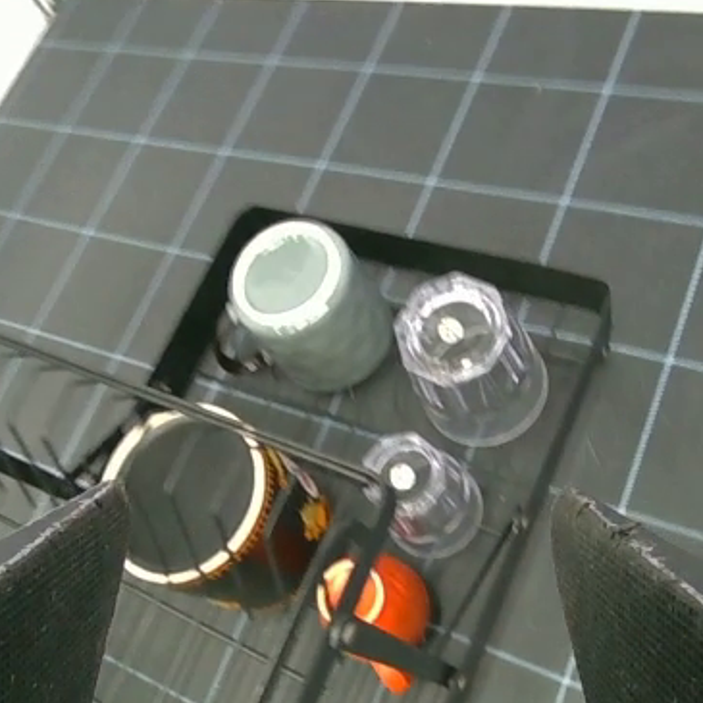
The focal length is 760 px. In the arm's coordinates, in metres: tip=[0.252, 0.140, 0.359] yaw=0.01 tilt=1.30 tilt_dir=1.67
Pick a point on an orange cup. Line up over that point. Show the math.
Orange cup: pixel (393, 603)
Where the gripper would land: (529, 660)
Gap right in the image ≈ -0.065 m
Gap up in the image ≈ 0.027 m
Image right, in the arm's axes = (cos(yaw), sin(yaw)) = (cos(0.01), sin(0.01)) = (1.000, 0.010)
Image up, in the arm's axes = (-sin(yaw), cos(yaw)) = (-0.010, 1.000)
Move = gap right × image right + gap up × image up = -0.065 × (1.000, 0.010) + 0.027 × (-0.010, 1.000) = (-0.065, 0.026) m
New position = tip + move = (0.252, 0.140) + (-0.065, 0.026) = (0.187, 0.166) m
Distance to move = √((-0.065)² + 0.026²) = 0.070 m
Lined up before the move (within 0.02 m)? 0.070 ≥ 0.02, so no
